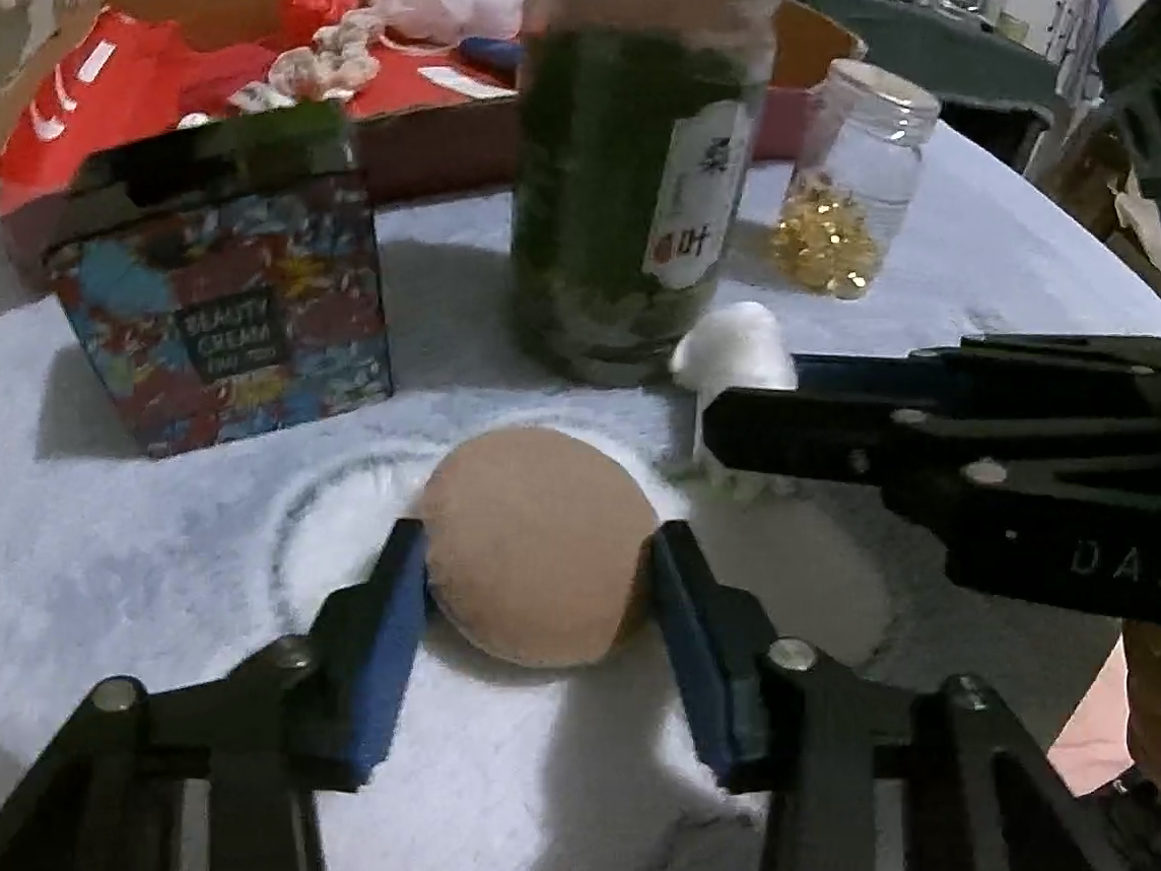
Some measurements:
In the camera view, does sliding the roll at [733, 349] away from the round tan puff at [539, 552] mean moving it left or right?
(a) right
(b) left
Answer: a
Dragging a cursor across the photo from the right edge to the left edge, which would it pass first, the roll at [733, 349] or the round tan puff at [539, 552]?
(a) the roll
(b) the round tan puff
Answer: a
